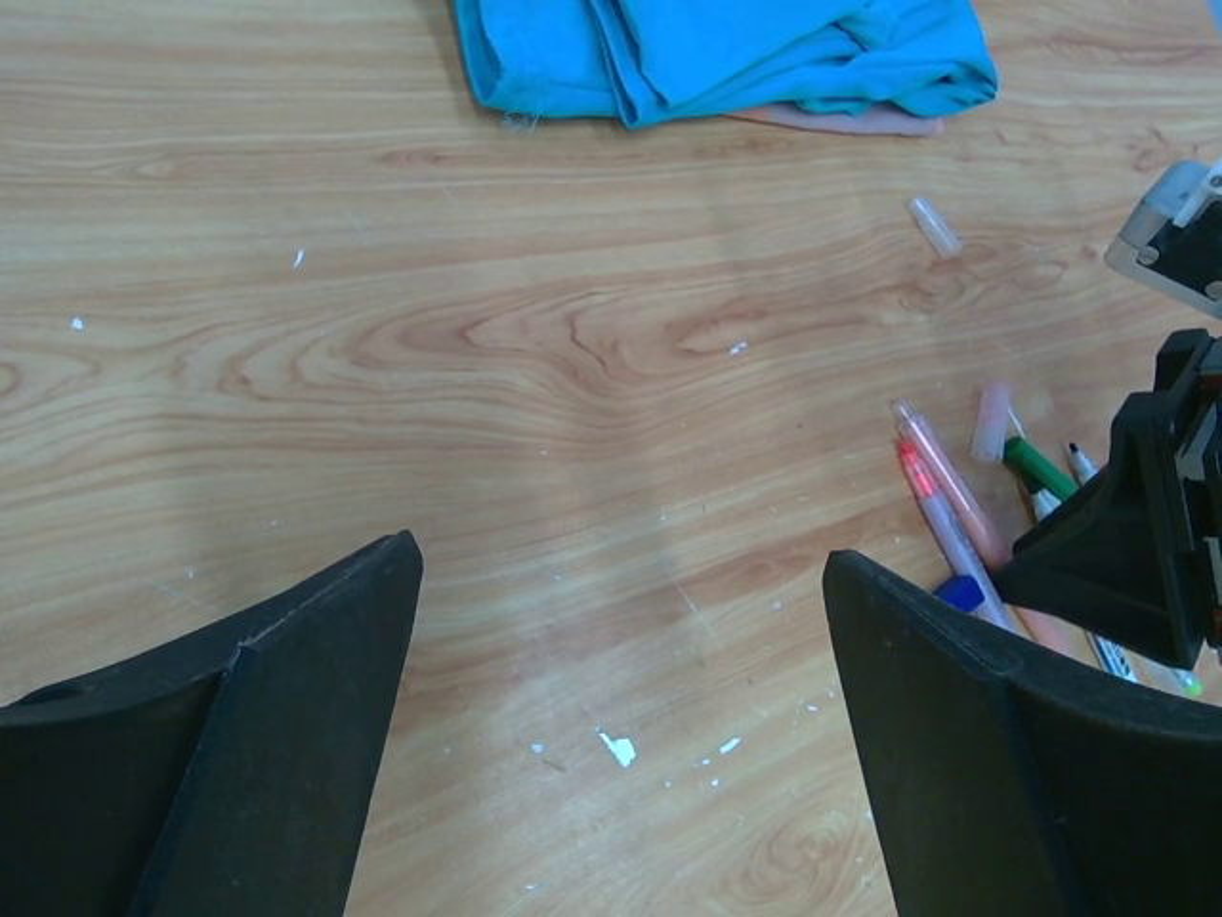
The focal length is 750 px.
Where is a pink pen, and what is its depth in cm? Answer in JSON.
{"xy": [913, 428], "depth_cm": 33.1}
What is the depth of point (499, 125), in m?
0.281
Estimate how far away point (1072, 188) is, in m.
0.429
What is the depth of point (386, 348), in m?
0.244
